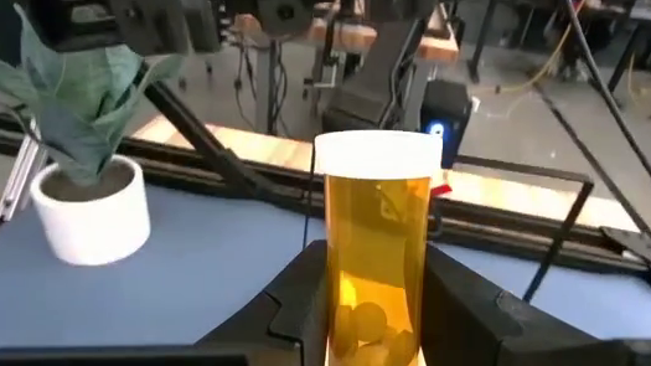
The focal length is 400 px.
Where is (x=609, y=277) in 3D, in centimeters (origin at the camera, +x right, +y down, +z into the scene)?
(32.9, 10.9, 45.0)

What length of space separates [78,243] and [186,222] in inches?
4.38

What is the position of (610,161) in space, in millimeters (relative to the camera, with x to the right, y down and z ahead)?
(1856, -137, 2541)

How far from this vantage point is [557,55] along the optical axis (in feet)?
11.745

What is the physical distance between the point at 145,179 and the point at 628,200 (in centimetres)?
250.7

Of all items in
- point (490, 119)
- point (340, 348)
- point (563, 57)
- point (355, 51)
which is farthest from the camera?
point (563, 57)

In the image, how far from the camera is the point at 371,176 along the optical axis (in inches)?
2.99

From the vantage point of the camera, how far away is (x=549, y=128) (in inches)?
116.56

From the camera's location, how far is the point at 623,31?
3362 mm

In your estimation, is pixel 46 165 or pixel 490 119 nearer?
pixel 46 165

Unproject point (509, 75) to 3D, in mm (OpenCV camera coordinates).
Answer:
(1784, -1047, 3868)

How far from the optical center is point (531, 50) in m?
3.731

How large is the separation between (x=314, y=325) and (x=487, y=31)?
14.131 ft

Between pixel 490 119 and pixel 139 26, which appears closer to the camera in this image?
pixel 139 26

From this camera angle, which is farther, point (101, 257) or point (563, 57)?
point (563, 57)

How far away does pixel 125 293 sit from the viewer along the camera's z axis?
378 mm

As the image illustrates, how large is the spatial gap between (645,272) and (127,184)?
0.579 m

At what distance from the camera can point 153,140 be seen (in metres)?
0.613

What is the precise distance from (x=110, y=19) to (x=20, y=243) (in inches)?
14.43

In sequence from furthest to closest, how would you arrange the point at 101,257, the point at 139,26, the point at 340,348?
1. the point at 101,257
2. the point at 139,26
3. the point at 340,348

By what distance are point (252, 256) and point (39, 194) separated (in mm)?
203

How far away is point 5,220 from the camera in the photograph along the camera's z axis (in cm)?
44.5

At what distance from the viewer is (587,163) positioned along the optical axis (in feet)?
8.272
